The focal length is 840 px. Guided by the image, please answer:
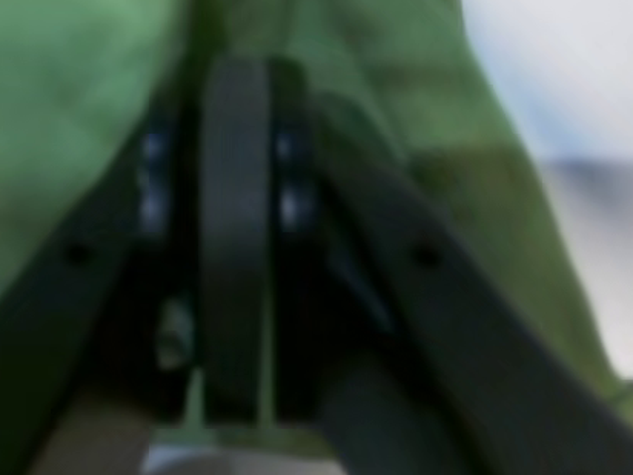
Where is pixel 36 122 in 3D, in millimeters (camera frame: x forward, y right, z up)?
(136, -47, 19)

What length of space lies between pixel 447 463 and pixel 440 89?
77 mm

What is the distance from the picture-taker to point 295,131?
0.312 feet

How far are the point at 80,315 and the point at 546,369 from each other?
41 millimetres

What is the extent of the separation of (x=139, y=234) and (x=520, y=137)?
0.086m

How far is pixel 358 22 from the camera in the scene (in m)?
0.130

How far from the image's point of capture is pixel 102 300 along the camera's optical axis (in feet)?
0.255

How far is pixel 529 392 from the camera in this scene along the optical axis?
7.0cm

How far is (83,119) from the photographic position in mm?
135

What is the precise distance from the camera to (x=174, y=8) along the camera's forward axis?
133 millimetres

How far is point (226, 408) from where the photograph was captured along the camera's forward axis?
9.6 centimetres

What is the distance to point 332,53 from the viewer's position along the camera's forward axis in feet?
0.432

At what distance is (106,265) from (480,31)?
91 millimetres

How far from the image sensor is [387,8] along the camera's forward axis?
130 millimetres

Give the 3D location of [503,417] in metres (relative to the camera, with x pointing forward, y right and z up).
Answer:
(0.067, 0.014, -0.014)

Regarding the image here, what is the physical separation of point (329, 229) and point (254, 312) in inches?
0.48

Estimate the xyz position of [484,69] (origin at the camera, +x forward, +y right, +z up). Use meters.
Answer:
(0.150, 0.029, 0.030)
